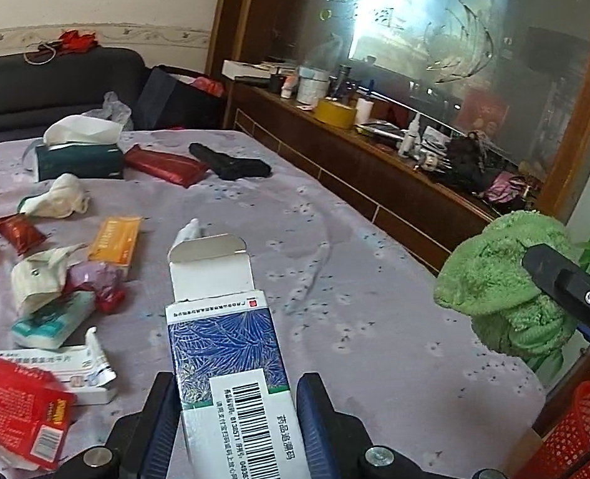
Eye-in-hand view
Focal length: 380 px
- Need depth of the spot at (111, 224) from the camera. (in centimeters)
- about 44.3 centimeters
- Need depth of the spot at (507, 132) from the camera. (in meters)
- about 0.773 meters
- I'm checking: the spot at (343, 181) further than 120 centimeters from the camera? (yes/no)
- no
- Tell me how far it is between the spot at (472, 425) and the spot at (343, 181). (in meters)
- about 0.710 meters
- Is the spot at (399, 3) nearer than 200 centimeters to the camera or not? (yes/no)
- yes
